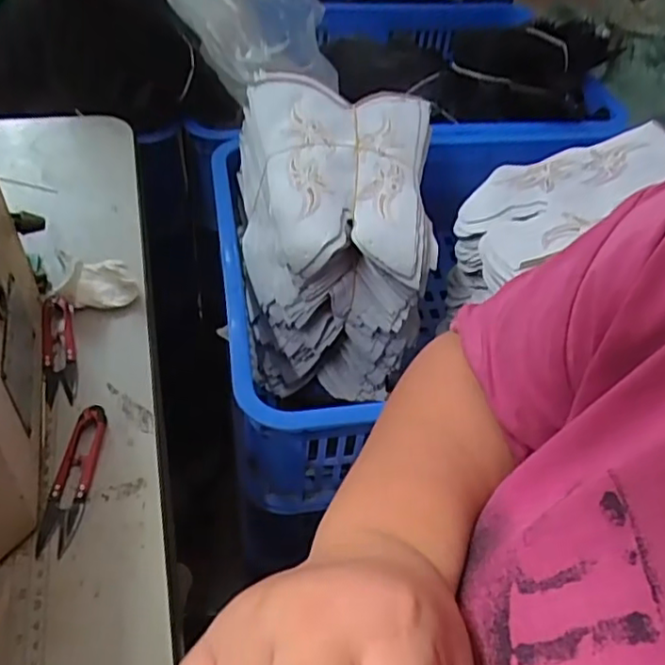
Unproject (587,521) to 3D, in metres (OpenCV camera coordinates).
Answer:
(0.089, 0.066, 0.226)

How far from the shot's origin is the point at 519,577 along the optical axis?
23.3 cm

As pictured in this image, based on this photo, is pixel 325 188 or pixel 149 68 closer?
pixel 325 188

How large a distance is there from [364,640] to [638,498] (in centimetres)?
10.3

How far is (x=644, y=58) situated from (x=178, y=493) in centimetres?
141.5

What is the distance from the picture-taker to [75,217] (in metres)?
0.61

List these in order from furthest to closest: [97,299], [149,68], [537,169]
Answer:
[149,68]
[537,169]
[97,299]

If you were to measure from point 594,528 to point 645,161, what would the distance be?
1.768ft

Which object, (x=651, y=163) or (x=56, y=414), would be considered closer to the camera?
(x=56, y=414)

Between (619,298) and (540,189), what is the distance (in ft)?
1.31

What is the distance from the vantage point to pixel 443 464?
301 millimetres

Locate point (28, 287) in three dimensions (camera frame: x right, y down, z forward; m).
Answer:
(-0.221, -0.033, 0.472)

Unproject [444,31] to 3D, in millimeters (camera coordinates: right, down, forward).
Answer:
(207, -559, 1203)

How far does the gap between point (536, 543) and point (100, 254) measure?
1.554ft

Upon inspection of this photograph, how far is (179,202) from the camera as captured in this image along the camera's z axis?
0.87 m

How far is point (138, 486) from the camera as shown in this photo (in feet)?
1.38

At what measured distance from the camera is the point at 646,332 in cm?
24.0

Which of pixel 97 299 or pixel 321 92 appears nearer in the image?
pixel 97 299

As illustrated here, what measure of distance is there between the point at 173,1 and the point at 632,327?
781 mm

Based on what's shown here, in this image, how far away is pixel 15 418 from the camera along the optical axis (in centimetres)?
38.2

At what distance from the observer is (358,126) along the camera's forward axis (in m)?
0.65

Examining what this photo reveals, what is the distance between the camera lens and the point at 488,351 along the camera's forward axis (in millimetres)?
334

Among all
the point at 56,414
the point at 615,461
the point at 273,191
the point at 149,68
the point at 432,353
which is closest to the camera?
the point at 615,461
